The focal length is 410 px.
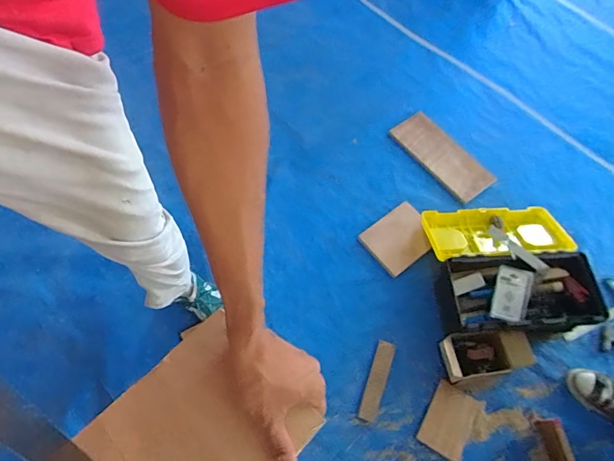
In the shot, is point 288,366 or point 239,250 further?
point 288,366

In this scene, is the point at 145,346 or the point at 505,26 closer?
the point at 145,346

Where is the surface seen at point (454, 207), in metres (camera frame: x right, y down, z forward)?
(0.501, -0.078, 1.402)

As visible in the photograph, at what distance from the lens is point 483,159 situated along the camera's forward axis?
1610 millimetres

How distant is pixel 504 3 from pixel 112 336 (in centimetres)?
223.0

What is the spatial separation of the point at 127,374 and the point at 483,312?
1.000 meters

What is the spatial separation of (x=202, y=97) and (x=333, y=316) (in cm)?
99.3

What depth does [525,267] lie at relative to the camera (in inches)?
47.37

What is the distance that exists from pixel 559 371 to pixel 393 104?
1.088m

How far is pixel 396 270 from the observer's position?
50.21 inches

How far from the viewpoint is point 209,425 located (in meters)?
0.403

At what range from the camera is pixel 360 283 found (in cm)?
127.1

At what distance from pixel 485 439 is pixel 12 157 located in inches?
48.51

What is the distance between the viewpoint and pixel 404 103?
1609 mm

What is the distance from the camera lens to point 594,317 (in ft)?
3.848

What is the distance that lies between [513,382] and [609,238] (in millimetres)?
746

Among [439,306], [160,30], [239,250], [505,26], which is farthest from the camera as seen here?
[505,26]

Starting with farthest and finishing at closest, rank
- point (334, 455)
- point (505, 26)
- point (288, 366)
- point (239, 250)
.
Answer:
point (505, 26) > point (334, 455) > point (288, 366) > point (239, 250)

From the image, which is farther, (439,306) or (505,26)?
(505,26)

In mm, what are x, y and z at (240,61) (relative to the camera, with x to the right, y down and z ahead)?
(-47, -117, 284)

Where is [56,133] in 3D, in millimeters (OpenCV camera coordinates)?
(-257, -99, 416)

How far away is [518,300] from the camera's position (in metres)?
1.160

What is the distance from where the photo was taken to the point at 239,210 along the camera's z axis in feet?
1.083
